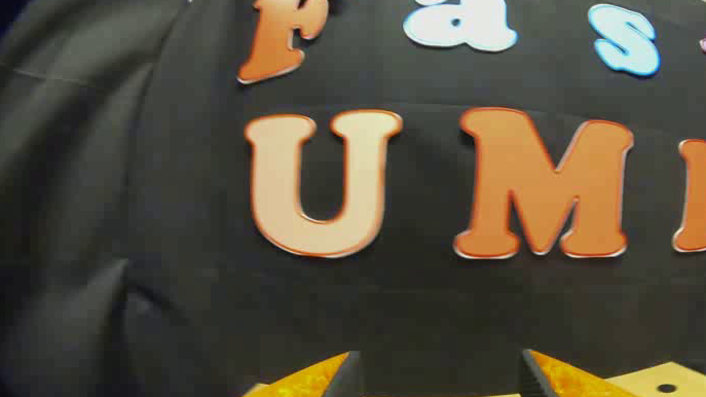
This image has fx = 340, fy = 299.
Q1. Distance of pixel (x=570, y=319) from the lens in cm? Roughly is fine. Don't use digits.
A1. Fifty-two centimetres.

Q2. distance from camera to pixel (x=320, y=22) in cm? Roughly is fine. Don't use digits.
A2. Seventy centimetres.

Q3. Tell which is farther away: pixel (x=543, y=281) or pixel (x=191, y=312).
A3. Pixel (x=191, y=312).

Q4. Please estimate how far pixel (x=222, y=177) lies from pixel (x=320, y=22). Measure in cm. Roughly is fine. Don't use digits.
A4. Forty-seven centimetres.

